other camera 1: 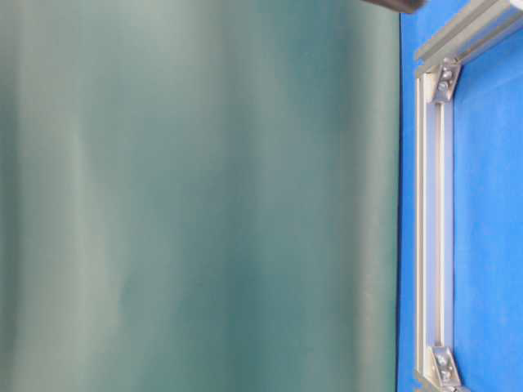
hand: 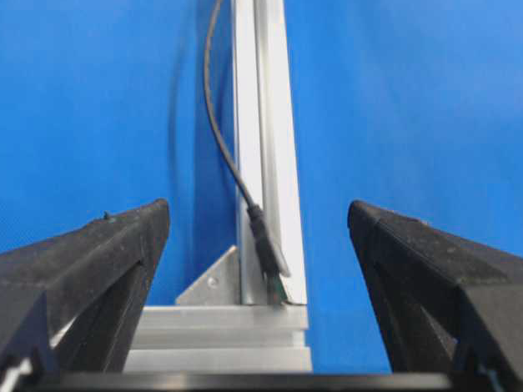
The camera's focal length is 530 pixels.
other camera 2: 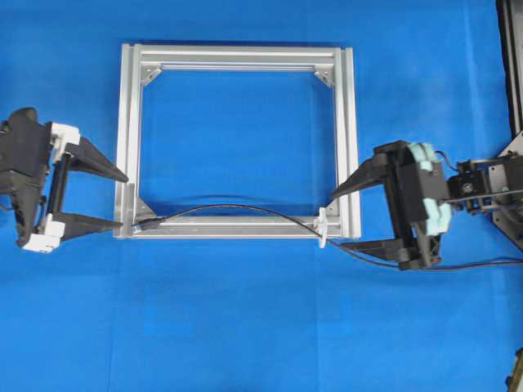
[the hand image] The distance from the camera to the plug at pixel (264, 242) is 25.0 cm.
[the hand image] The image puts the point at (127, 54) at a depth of 33.1 cm.
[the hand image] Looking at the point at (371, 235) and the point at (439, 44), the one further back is the point at (439, 44).
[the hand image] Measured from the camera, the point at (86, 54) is 32.6 cm away.
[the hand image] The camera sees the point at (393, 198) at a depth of 31.4 cm.
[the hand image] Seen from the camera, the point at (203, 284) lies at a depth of 25.2 cm.
